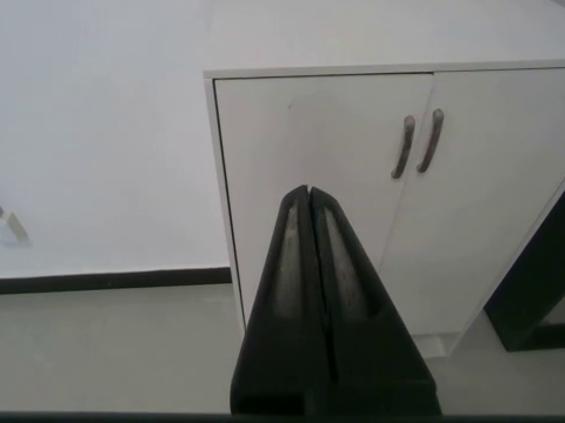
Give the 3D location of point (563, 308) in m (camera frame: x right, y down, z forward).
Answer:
(0.598, 0.207, 0.825)

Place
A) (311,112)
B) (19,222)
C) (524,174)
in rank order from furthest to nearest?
(19,222) → (524,174) → (311,112)

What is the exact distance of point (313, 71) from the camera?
14.74 inches

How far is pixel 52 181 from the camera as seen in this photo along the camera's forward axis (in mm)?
764

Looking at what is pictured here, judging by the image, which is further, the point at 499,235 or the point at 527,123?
the point at 499,235

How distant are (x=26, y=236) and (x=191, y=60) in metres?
0.580

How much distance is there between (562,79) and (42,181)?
0.853m

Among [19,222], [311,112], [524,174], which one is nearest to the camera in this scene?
[311,112]

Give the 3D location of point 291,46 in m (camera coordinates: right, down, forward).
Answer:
(0.009, -0.170, 0.401)

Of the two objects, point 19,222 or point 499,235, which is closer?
point 499,235

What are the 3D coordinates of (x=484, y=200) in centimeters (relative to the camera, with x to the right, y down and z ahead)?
(27.7, -1.5, 53.5)

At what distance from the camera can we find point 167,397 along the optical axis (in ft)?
2.736

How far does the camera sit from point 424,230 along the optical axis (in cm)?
56.7

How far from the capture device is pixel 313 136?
428mm

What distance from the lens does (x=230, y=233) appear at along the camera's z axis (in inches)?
20.48

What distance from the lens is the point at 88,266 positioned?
3.114 ft

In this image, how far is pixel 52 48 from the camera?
593 mm

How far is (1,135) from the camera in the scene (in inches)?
27.04

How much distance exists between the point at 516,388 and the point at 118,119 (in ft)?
3.316

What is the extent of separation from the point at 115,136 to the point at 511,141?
2.061 ft

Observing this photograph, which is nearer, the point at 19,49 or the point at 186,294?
the point at 19,49

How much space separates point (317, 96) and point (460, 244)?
0.356 meters

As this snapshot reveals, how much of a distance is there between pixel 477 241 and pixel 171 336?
0.706m
